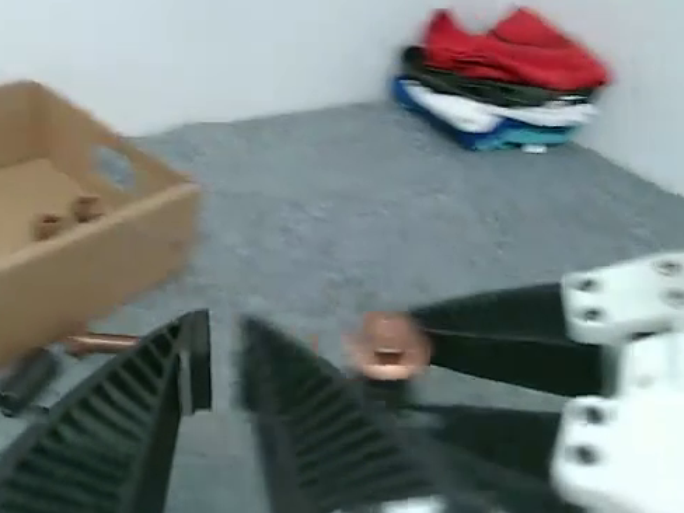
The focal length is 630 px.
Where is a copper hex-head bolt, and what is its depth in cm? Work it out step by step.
Position in the image: (388, 348)
Endpoints: (388, 313), (388, 379)
Apparent size = 379 − 313 = 66 px
Actual size ≈ 1.8 cm
Depth = focal length × actual size ÷ apparent size = 630 × 1.8 ÷ 66 = 17.2 cm
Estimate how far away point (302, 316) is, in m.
0.408
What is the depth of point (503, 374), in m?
0.178
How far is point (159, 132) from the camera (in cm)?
59.2
